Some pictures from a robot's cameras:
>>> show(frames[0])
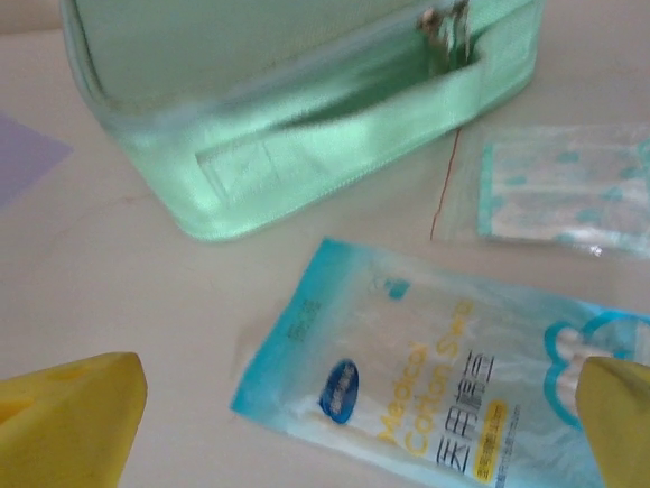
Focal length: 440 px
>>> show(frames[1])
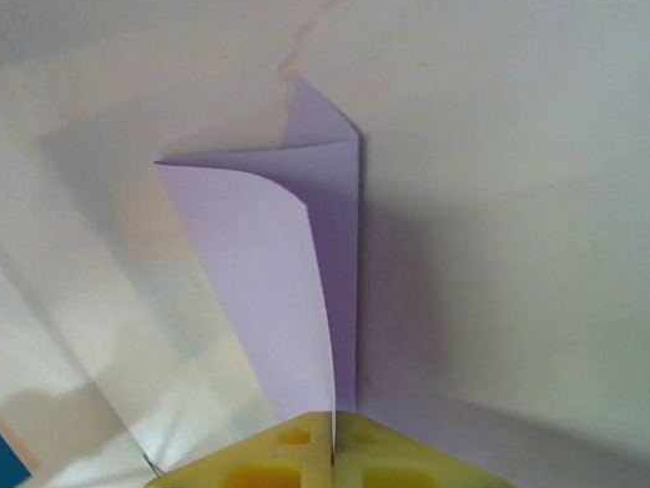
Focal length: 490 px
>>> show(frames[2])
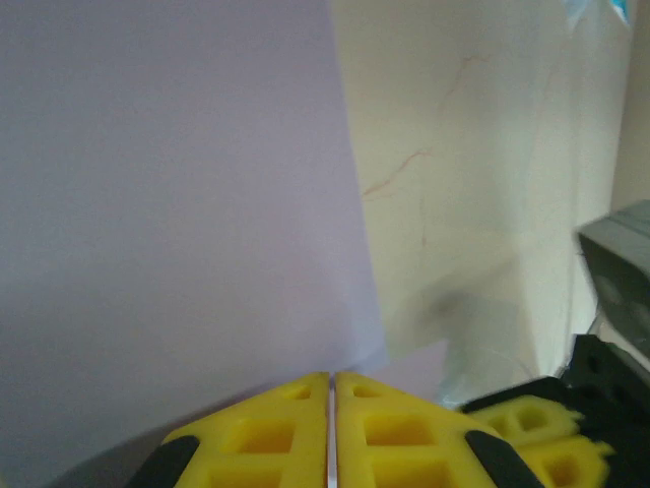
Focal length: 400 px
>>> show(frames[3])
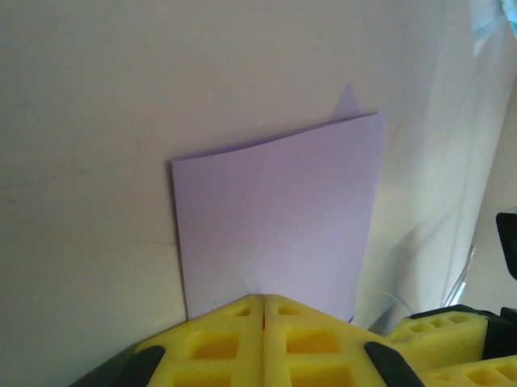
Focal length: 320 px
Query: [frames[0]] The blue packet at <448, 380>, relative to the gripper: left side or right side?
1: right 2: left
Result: 1: right
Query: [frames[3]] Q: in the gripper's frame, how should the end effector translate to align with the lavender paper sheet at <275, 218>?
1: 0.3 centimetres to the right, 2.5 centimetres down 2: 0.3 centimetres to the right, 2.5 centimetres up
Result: 2: 0.3 centimetres to the right, 2.5 centimetres up
